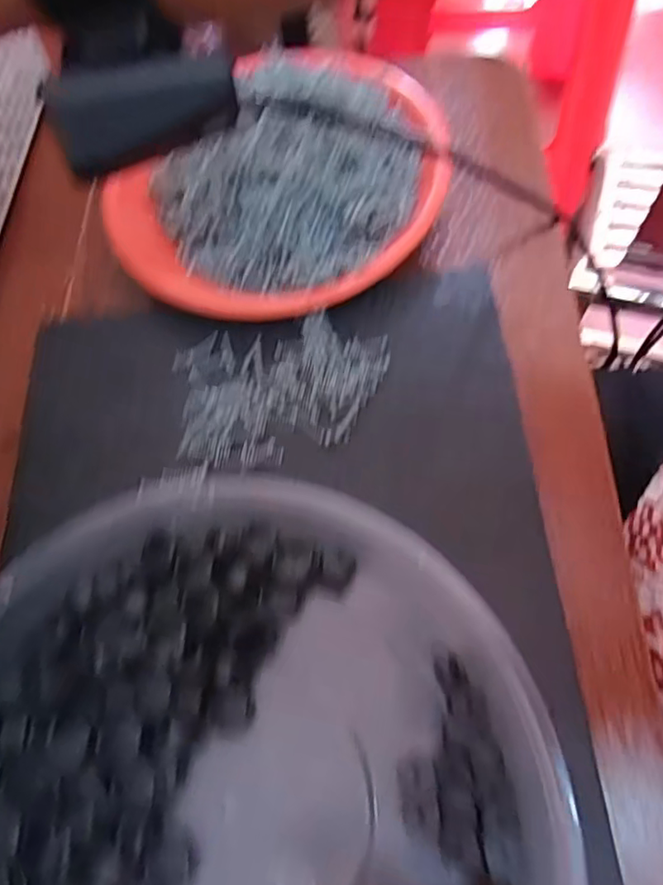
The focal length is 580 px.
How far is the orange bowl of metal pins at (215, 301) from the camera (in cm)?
33.1
